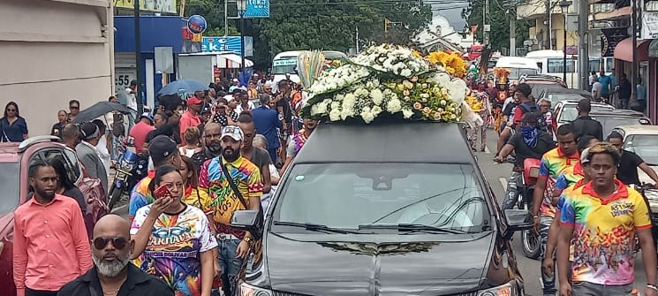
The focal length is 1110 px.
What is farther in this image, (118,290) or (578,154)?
(578,154)

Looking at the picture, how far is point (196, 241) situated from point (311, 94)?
11.6ft

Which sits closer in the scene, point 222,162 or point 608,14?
point 222,162

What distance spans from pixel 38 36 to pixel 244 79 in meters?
17.1

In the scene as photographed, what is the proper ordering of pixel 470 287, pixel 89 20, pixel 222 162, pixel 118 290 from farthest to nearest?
pixel 89 20 > pixel 222 162 > pixel 470 287 > pixel 118 290

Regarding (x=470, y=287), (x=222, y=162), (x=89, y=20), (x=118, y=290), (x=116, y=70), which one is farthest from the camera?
(x=116, y=70)

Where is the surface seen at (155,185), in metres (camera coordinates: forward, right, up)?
(6.62, -1.02, -0.23)

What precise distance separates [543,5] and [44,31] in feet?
145

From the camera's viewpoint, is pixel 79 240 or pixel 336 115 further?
pixel 336 115

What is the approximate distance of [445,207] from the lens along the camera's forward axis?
7617 millimetres

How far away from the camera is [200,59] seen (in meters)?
40.2

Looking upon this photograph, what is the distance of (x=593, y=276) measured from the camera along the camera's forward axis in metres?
6.70

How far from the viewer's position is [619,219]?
264 inches

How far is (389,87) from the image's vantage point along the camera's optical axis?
9755 millimetres

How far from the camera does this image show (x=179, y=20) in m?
34.9

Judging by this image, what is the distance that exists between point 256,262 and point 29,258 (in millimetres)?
1399

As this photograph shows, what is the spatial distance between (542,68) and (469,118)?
133 ft

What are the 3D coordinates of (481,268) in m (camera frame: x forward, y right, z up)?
(6.69, 0.93, -0.73)

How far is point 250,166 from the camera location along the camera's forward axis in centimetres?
912

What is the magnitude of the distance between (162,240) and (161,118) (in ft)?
33.3

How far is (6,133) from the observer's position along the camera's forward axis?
17194 mm

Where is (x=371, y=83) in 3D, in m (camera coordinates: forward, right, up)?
(9.76, 0.37, 0.57)

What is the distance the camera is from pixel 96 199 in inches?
438
